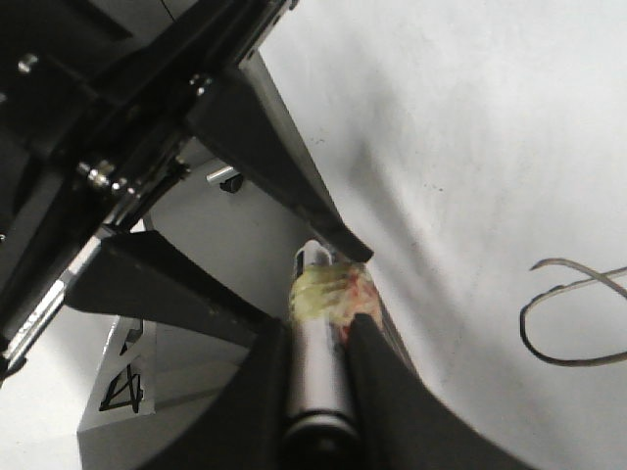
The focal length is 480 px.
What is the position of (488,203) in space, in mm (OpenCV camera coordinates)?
(76, -10, 213)

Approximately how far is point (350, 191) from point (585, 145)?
0.464 feet

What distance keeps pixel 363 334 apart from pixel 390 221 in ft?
0.556

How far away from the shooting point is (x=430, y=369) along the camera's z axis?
9.81 inches

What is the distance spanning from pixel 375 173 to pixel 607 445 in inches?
6.45

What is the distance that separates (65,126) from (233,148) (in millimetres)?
46

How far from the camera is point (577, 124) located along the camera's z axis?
179 mm

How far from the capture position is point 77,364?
48.6 centimetres

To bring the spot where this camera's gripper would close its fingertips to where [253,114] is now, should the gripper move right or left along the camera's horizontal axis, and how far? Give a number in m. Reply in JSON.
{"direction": "left", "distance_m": 0.021}

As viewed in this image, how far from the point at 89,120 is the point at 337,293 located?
7.7cm

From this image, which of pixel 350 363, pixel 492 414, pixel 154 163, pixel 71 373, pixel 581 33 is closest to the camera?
pixel 350 363

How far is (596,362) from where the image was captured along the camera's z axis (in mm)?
179

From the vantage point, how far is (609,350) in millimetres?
175

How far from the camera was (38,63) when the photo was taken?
0.122 metres

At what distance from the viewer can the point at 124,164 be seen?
0.452 feet

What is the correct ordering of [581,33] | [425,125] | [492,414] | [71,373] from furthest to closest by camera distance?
[71,373]
[425,125]
[492,414]
[581,33]

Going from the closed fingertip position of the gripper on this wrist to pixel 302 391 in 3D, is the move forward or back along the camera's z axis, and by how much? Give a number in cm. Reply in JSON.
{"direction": "back", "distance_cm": 3.0}

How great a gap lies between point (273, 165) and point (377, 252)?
137 mm

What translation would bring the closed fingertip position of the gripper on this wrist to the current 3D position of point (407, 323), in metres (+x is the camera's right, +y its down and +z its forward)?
(0.048, 0.022, 0.144)

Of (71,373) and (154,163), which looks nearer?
(154,163)

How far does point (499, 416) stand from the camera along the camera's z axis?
8.52 inches

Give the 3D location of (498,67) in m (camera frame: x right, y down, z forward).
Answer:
(0.077, -0.067, 0.206)

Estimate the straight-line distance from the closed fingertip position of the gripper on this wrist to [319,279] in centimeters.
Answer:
2.1

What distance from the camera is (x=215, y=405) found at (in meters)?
0.077

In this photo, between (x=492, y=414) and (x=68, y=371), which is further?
(x=68, y=371)

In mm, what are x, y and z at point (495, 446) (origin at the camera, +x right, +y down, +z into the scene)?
(24, 30, 64)

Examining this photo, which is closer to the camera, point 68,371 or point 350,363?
point 350,363
